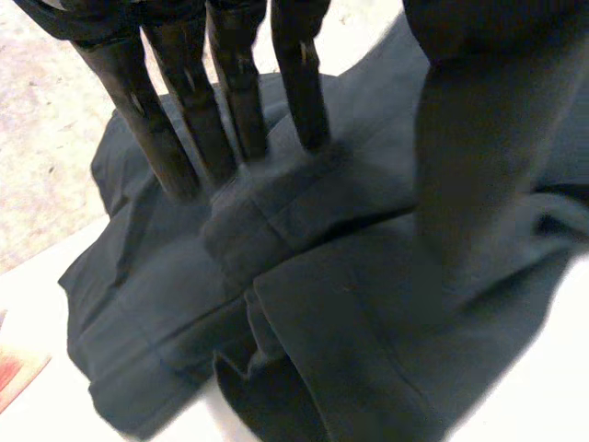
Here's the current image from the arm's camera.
* **Distance (the surface at <68, 83>, the surface at <265, 45>):** 33.9 cm
* **Distance (the surface at <16, 65>, the surface at <2, 222>):** 22.3 cm
* **Distance (the surface at <42, 35>, the surface at <4, 275>):** 35.1 cm
* **the surface at <42, 35> depth from viewpoint:** 50.7 cm
* **the surface at <265, 45> camera range:** 67.4 cm
* **sensor-to-surface at <2, 222> distance:** 52.6 cm
* **viewer distance to the surface at <68, 83>:** 53.3 cm
* **the surface at <47, 400> observed depth:** 21.1 cm
